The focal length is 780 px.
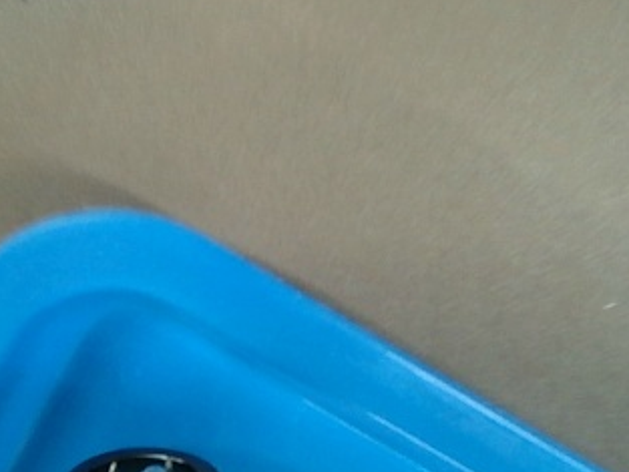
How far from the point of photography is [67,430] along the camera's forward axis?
17.2 cm

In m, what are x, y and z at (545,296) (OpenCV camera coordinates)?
(0.050, 0.014, 0.179)

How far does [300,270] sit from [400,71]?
0.046m

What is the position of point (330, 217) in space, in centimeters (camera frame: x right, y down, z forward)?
(0.3, -0.4, 17.3)

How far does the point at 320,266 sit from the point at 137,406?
53mm

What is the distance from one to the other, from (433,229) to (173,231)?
2.41 inches

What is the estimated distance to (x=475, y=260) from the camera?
17.7 cm

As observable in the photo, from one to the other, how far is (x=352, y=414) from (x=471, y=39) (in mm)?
83

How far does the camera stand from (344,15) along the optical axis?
0.552 feet

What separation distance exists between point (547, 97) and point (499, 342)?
0.172ft

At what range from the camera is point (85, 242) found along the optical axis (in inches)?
5.45

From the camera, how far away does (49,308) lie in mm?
139

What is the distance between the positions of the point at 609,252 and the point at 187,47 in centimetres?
10.0

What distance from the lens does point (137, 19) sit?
165mm

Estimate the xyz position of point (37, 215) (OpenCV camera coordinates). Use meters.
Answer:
(-0.062, -0.005, 0.169)

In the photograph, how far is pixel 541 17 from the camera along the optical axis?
17.1cm

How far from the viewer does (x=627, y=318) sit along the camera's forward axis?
0.181 metres

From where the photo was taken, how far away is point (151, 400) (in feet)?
0.569
